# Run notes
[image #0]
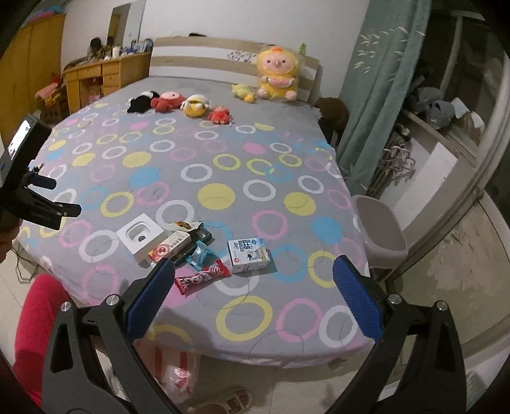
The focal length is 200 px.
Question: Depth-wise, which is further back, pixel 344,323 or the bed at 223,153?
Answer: the bed at 223,153

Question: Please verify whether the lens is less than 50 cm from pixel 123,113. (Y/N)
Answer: N

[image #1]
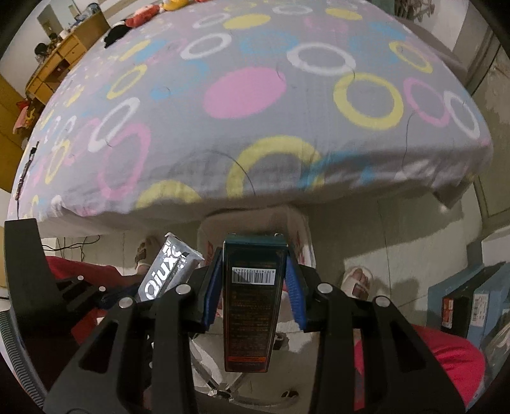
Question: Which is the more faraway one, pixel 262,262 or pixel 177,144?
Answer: pixel 177,144

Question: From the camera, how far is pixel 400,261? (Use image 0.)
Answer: 58.1 cm

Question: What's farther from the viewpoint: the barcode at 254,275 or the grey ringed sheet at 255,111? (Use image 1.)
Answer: the grey ringed sheet

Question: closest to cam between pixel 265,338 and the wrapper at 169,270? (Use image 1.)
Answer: pixel 265,338

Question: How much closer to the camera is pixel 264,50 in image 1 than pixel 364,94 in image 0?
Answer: 75.9 cm

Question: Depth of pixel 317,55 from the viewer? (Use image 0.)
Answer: 144.7 cm

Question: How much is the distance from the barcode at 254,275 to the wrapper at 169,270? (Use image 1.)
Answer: 9.8 cm

